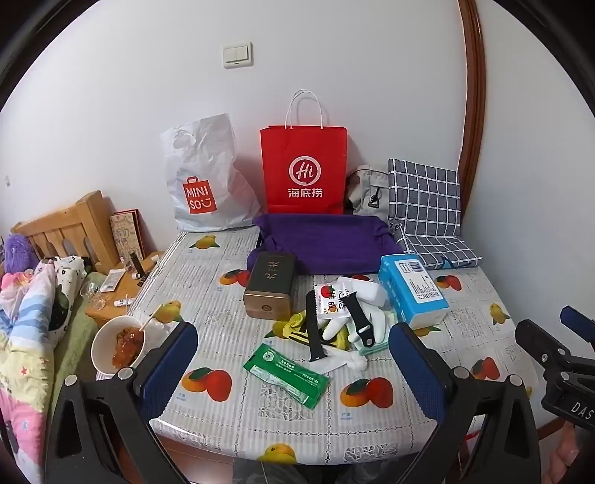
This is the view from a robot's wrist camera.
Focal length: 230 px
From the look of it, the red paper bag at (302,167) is fifty-eight centimetres from the camera.
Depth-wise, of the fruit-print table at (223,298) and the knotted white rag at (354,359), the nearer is the knotted white rag.
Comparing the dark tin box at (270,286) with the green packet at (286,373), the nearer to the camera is the green packet.
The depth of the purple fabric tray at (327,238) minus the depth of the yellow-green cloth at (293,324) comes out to twenty-three centimetres.
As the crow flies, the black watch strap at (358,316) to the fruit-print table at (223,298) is twenty-six centimetres.
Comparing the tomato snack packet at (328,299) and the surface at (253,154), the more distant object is the surface at (253,154).
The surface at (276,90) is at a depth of fifty-four centimetres.
